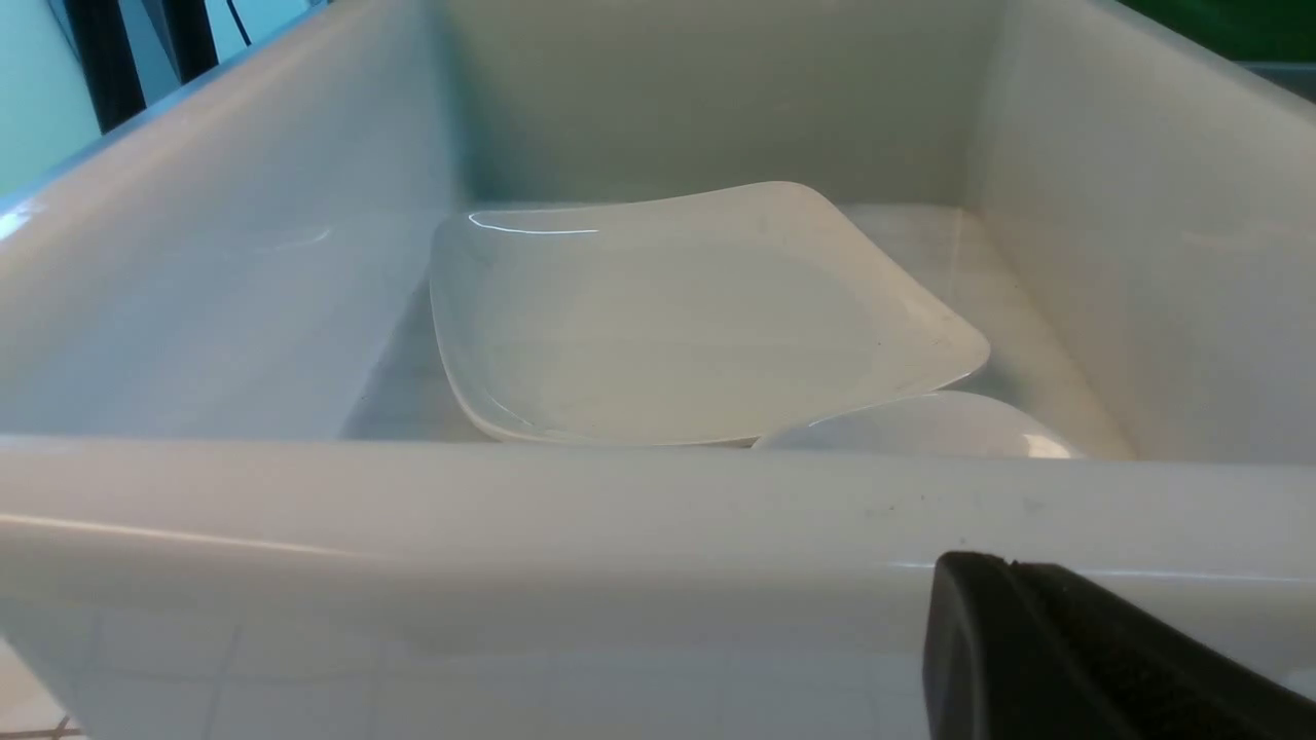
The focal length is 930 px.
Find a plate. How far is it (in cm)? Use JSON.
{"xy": [696, 320], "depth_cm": 46.2}
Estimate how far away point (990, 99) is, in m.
0.555
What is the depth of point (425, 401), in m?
0.404
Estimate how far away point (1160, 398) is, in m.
0.375
